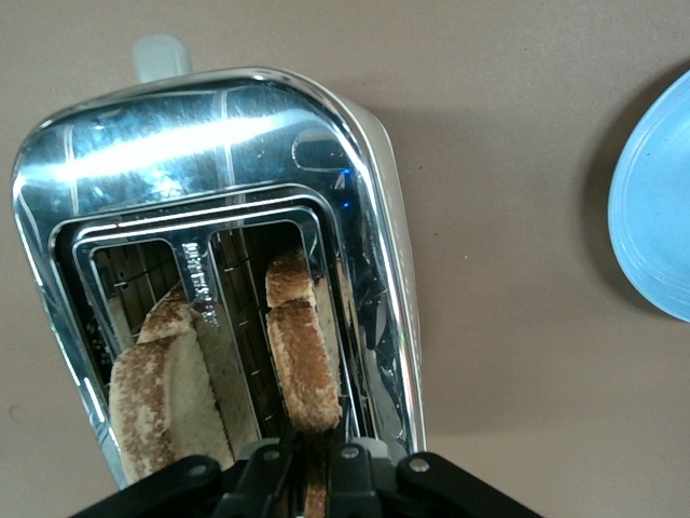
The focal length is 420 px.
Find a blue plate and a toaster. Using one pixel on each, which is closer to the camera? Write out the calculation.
Blue plate: pixel (650, 188), depth ≈ 29.1 cm
Toaster: pixel (152, 188), depth ≈ 15.3 cm
Depths: 15.3 < 29.1
Closer to the camera: toaster
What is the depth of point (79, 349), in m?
0.179
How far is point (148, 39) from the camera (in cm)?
31.2
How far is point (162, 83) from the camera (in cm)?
15.1
